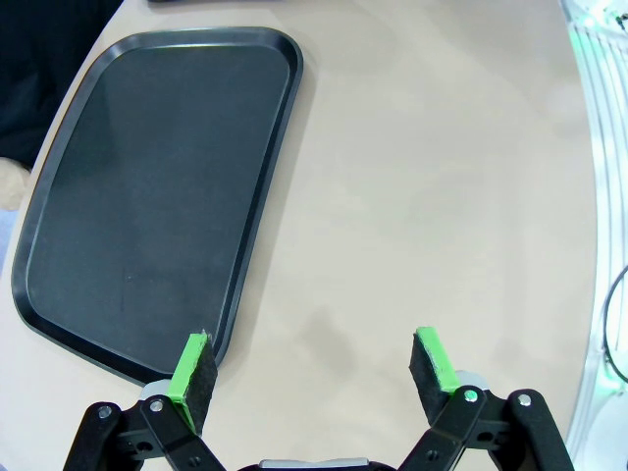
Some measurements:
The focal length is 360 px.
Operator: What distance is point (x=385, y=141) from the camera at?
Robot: 28.7 centimeters
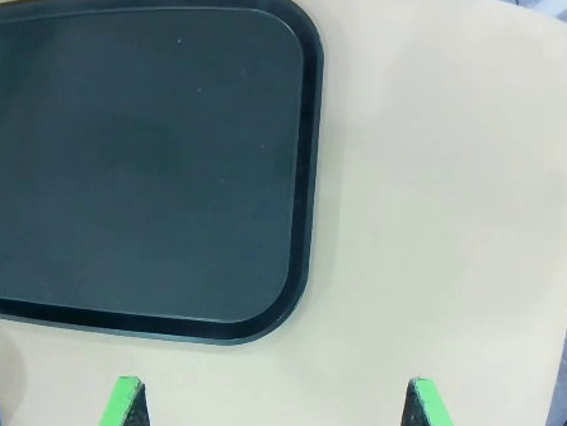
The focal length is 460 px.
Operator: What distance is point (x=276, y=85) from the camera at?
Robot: 33.5 centimeters
